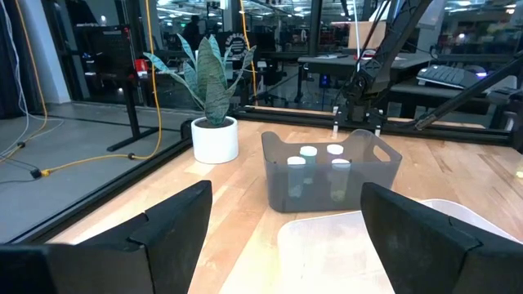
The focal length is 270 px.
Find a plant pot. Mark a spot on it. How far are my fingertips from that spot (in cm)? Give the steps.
Where the fingertips would meet: pixel (288, 195), depth ≈ 11.0 cm
Plant pot: pixel (215, 141), depth ≈ 53.7 cm
Forward = object depth − fingertip depth = 53.7 − 11.0 = 42.7 cm
Right of the fingertips ≈ -10.9 cm
Down from the fingertips ≈ -3.5 cm
Straight-line distance = √(forward² + right² + down²) = √(42.7² + (-10.9)² + (-3.5)²) = 44.2 cm
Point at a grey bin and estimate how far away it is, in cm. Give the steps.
Pixel: (329, 194)
Edges: (266, 172), (397, 169)
Span in pixels = √((397 − 266)² + (172 − 169)²) = 131 px
True span ≈ 18.6 cm
Distance = focal length × true span ÷ span in pixels = 270 × 18.6 ÷ 131 = 38.3 cm
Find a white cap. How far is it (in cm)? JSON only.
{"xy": [335, 149], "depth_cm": 44.8}
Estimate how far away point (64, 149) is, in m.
2.513
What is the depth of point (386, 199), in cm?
8.7
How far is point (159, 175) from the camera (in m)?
0.501
